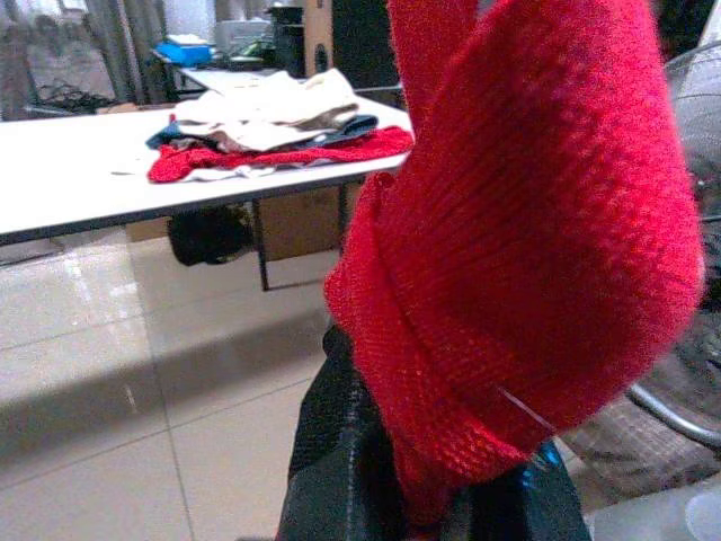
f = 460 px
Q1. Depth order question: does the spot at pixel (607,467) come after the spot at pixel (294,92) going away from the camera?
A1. nope

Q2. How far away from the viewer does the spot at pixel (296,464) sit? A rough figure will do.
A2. about 6 cm

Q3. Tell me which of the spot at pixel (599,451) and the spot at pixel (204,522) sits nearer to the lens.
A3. the spot at pixel (599,451)

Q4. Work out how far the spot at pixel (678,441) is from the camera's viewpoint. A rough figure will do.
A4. about 71 cm

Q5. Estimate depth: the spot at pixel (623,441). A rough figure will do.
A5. about 73 cm

